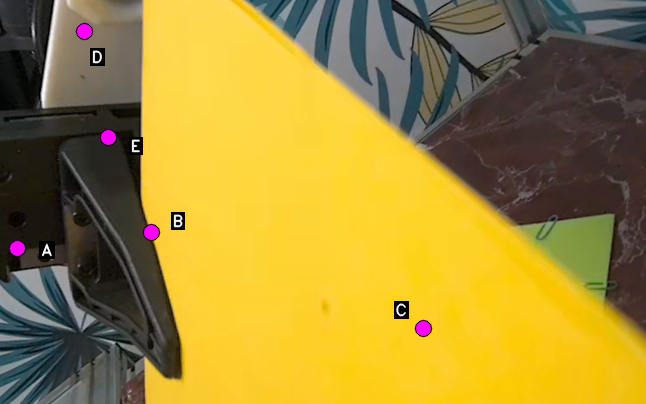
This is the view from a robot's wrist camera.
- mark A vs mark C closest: mark C
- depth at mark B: 16.3 centimeters
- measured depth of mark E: 18.2 centimeters
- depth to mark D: 17.7 centimeters
